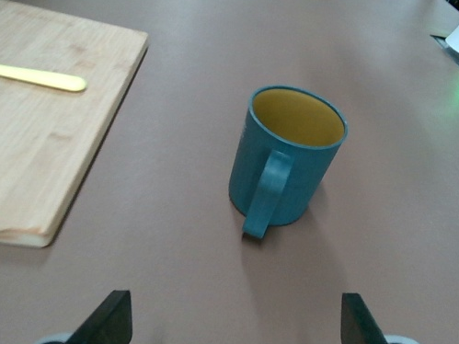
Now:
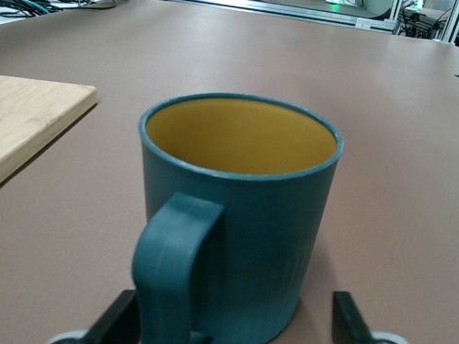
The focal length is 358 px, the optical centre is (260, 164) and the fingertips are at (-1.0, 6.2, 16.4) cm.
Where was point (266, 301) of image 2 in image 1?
[298, 202]
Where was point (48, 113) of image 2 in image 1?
[125, 60]
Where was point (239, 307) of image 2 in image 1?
[286, 203]
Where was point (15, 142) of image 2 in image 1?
[116, 86]
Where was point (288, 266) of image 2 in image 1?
[309, 187]
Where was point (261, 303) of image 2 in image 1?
[296, 203]
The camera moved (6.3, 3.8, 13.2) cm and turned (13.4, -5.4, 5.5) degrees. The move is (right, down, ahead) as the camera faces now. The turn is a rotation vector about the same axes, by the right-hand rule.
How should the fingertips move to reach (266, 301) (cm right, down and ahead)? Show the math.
Same point in image 1: (298, 202)
Lens distortion: small
With the camera's turn undone = (298, 202) rotated by (-13.4, 5.4, -5.5) degrees = (344, 286)
Shift in x = 344 − 266 = 78 px
Pixels from centre = 344 − 260 = 84 px
Depth = (focal length × move right − pixels from centre × move ahead) / shift = (358 × 6.3 − 84 × 13.2) / 78 = (2255.4 − 1108.8) / 78 = 1146.6 / 78 = 14.7 cm
Right of the camera = (x − centre x) × depth / focal length = (266 − 260) × 14.7 / 358 = 0.2 cm
Down from the camera = (y − centre y) × depth / focal length = (301 − 164) × 14.7 / 358 = 5.6 cm
From the fingertips = (right, down, depth) − fingertips = (0.2, 5.6, 14.7) − (-1.0, 6.2, 16.4) = (1.2, -0.6, -1.7) cm
Between the fingers? yes
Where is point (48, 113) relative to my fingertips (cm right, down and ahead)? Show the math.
Same point in image 1: (125, 60)
Lens distortion: small
With the camera's turn undone = (125, 60) rotated by (-13.4, 5.4, -5.5) degrees = (161, 159)
Shift in x = 161 − 48 = 113 px
Pixels from centre = 161 − 260 = -99 px
Depth = (focal length × move right − pixels from centre × move ahead) / shift = (358 × 6.3 − (-99) × 13.2) / 113 = (2255.4 − (-1306.8)) / 113 = 3562.2 / 113 = 31.5 cm
Right of the camera ≈ -18.8 cm
Down from the camera ≈ -4.6 cm
From the fingertips = (right, down, depth) − fingertips = (-18.8, -4.6, 31.5) − (-1.0, 6.2, 16.4) = (-17.8, -10.8, 15.1) cm
Between the fingers? no
